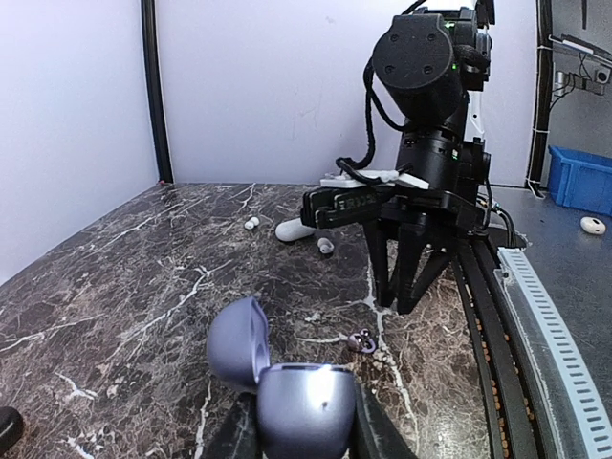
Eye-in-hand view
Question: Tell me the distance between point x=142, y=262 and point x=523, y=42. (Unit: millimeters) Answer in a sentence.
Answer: Between point x=142, y=262 and point x=523, y=42, the distance is 918mm.

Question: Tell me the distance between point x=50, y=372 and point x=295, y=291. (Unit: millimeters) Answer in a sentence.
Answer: Between point x=50, y=372 and point x=295, y=291, the distance is 305mm.

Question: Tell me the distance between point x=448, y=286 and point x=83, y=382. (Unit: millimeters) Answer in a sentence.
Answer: Between point x=448, y=286 and point x=83, y=382, the distance is 428mm.

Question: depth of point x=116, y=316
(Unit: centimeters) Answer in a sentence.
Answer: Point x=116, y=316 lies at roughly 35.0cm from the camera.

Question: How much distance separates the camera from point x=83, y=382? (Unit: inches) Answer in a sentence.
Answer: In this image, the depth of point x=83, y=382 is roughly 10.0in.

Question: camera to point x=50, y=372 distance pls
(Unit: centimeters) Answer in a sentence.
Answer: From the viewpoint of this photo, point x=50, y=372 is 25.8cm away.

